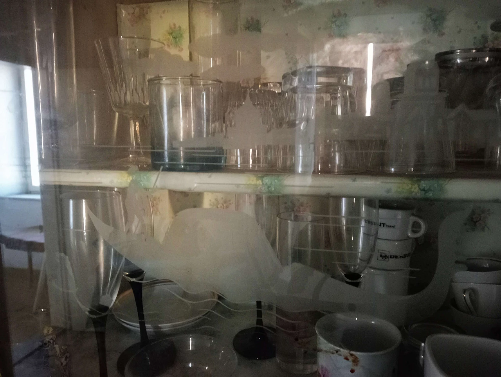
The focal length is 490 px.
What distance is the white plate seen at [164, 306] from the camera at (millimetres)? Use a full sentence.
Relative to the camera, the white plate seen at [164, 306] sits at a depth of 607 mm.
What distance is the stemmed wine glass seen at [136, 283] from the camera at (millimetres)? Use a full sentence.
From where the picture was taken, the stemmed wine glass seen at [136, 283] is about 567 mm away.
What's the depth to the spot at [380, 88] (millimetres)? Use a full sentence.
From the look of it, the spot at [380, 88] is 519 mm from the camera.
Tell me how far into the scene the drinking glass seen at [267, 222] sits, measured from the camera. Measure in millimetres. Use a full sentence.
The range from the camera to the drinking glass seen at [267, 222] is 526 mm.
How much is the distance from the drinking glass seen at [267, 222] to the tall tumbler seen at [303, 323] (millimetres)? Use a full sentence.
Measured in 3D, the distance from the drinking glass seen at [267, 222] to the tall tumbler seen at [303, 323] is 118 mm.
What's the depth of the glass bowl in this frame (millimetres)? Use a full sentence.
The distance from the camera to the glass bowl comes out to 555 mm.
